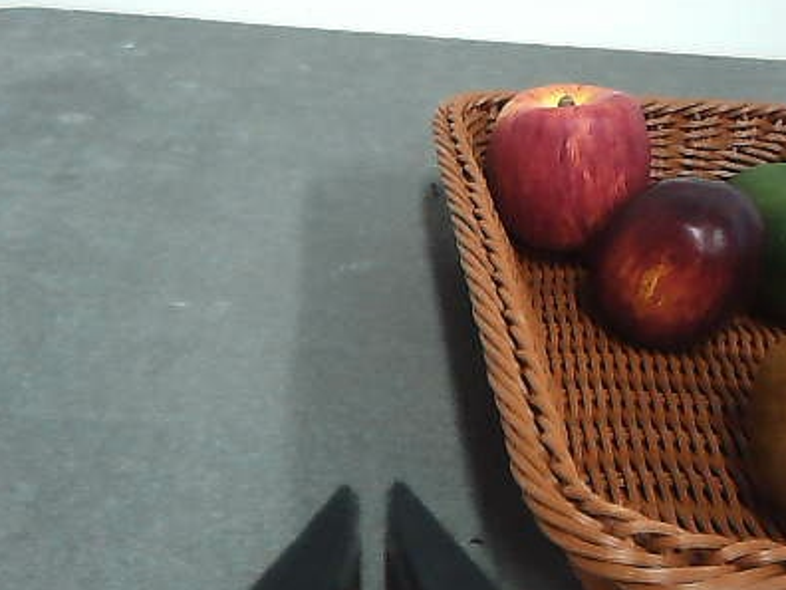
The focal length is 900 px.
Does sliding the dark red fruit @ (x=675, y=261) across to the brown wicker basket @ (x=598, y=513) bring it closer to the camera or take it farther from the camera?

Closer

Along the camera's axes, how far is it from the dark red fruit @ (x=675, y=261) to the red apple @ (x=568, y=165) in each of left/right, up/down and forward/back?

Left 0.029 meters / up 0.040 meters / forward 0.044 meters

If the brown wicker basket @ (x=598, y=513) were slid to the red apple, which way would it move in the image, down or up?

Up

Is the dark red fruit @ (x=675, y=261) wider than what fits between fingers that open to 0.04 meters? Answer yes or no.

Yes

